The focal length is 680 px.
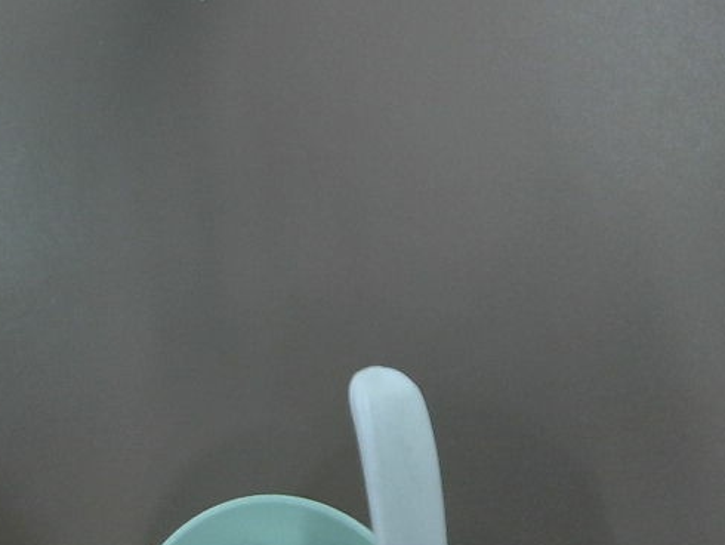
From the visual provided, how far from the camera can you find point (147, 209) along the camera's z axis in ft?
1.271

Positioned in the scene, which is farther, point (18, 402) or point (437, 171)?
point (18, 402)

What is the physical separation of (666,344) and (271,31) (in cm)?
26.8

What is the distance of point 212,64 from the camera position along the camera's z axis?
400mm

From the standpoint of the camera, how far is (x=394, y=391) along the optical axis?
0.463 ft

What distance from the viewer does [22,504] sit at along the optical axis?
0.361 metres

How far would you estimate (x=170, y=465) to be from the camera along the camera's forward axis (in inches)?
13.48

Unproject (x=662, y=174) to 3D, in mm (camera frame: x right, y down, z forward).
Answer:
(134, -44, 308)

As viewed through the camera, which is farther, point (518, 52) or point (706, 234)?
point (518, 52)

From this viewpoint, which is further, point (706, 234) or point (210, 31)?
point (210, 31)

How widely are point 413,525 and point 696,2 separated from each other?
299 millimetres

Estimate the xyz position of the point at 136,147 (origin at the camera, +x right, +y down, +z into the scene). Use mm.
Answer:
(-132, -73, 401)

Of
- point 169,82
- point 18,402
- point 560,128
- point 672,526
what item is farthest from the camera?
point 169,82

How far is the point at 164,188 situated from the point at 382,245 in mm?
135

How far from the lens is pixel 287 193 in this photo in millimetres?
363

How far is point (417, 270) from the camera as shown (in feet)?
1.085

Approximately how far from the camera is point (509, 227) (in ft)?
1.059

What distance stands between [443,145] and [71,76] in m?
0.248

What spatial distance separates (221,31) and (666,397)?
0.310 meters

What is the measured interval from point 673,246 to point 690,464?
0.092 meters

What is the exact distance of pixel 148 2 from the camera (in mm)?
428

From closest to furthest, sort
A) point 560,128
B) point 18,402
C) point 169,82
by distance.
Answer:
1. point 560,128
2. point 18,402
3. point 169,82

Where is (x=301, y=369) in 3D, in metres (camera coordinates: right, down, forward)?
(-0.030, 0.048, 0.335)
